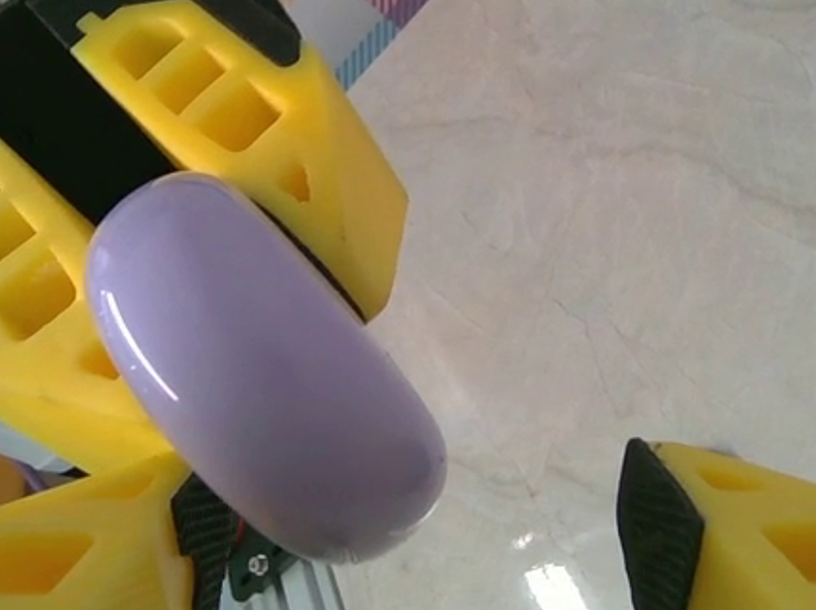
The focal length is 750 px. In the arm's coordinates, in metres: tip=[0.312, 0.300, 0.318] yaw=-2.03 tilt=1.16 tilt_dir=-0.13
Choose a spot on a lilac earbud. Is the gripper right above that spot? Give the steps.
Lilac earbud: at (244, 356)
Where the gripper would land: (423, 483)
Offset right in the picture ≈ 0.003 m
Offset up in the picture ≈ 0.005 m
Picture right, in the arm's axes = (cos(yaw), sin(yaw)) = (cos(-2.03), sin(-2.03)) = (-0.443, -0.896)
Picture up, in the arm's axes = (-sin(yaw), cos(yaw)) = (0.896, -0.443)
Move = offset right * picture right + offset up * picture up = 0.003 * (-0.443, -0.896) + 0.005 * (0.896, -0.443) = (0.003, -0.005) m
New position = tip + move = (0.312, 0.300) + (0.003, -0.005) = (0.315, 0.295) m
Distance to move = sqrt(0.003^2 + (-0.005)^2) = 0.006 m
Lined up (within 0.02 m)? 0.006 < 0.02, so yes
